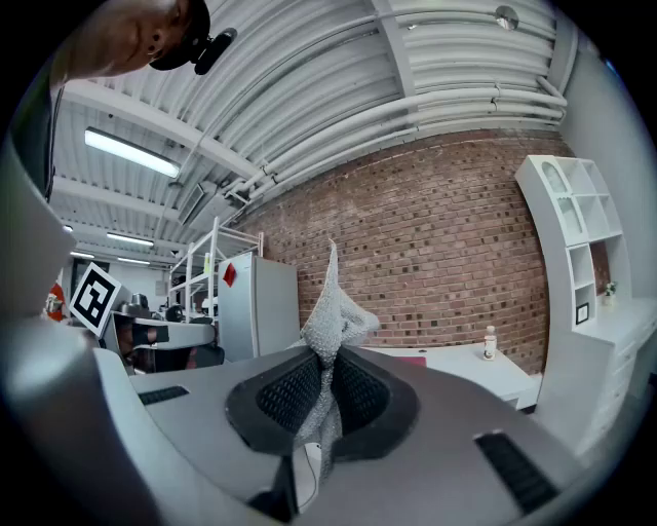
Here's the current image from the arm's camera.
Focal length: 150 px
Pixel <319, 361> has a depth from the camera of 8.9 cm.
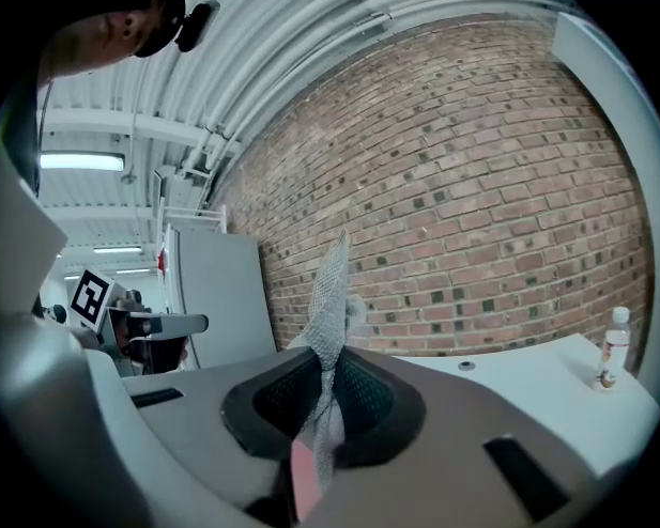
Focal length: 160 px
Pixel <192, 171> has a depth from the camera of 130.0 cm.
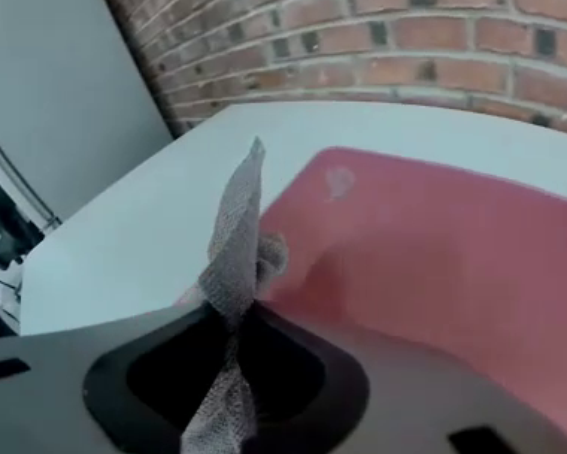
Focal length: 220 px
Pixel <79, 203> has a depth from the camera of 51.0 cm.
